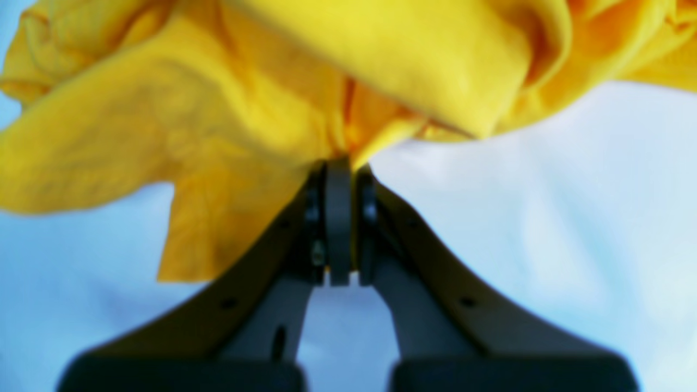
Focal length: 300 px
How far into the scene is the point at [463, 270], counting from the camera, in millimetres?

67

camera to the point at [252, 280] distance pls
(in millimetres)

65

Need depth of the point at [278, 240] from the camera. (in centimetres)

7.8

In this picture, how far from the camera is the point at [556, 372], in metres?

0.038

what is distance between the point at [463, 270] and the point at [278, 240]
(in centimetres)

4.6

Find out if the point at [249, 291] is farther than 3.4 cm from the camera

yes

